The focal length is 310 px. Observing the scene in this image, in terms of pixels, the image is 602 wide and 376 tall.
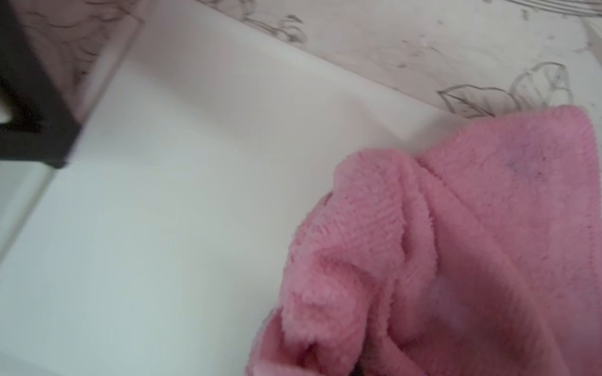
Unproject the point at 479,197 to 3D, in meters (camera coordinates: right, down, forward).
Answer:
(0.070, 0.003, 0.120)

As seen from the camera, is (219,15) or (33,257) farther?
(219,15)

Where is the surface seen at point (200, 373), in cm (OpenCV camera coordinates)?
(-3.6, 6.3, 12.0)

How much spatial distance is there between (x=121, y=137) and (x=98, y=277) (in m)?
0.05

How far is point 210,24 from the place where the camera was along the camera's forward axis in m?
0.15

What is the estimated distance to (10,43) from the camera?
0.298 feet

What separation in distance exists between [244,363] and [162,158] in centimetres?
8.2

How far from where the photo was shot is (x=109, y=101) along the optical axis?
0.14 metres

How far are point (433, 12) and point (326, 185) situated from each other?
0.10m

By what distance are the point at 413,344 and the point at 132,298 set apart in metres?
0.10

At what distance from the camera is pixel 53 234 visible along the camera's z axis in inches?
5.09

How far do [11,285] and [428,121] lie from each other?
179 mm

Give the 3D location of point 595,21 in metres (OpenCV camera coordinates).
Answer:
(0.154, -0.081, 0.152)

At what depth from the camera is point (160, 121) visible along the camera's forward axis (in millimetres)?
139

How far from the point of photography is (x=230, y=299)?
0.410 ft

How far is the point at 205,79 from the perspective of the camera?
142mm

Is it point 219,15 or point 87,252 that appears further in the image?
point 219,15

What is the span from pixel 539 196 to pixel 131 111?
0.17 metres

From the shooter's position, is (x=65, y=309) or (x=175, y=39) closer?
(x=65, y=309)

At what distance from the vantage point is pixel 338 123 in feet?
0.46

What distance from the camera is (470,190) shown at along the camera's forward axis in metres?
0.12
